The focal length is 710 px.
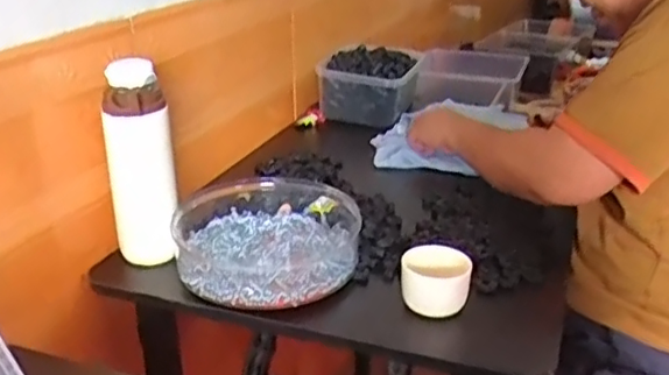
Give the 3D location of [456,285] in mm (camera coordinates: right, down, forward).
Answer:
(120, 97, 697)

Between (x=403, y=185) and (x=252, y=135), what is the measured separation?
0.28 meters

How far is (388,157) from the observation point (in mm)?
1068

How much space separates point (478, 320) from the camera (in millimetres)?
693

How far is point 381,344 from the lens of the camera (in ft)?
2.18

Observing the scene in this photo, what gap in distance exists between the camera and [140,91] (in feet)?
2.35

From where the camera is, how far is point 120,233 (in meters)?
0.79

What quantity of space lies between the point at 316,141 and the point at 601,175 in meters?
0.55

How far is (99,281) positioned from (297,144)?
52.5 centimetres

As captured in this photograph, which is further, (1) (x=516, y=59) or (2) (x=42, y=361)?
(1) (x=516, y=59)

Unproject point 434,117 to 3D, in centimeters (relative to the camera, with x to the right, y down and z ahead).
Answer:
(14.3, -10.1, 101.3)

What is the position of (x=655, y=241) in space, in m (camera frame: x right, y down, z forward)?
(0.412, 0.069, 0.905)

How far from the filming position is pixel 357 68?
1274 mm

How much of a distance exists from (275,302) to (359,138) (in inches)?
22.84

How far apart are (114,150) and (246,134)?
0.44m

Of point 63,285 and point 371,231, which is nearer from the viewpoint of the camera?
point 63,285

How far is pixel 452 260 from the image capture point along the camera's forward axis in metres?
0.71

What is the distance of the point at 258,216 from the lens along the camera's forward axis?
2.754 feet

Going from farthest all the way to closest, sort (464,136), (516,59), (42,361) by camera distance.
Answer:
(516,59), (464,136), (42,361)

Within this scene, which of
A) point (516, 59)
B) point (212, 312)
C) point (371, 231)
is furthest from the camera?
point (516, 59)

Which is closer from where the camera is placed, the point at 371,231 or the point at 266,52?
the point at 371,231

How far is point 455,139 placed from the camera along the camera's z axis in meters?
1.00

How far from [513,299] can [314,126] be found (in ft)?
2.02
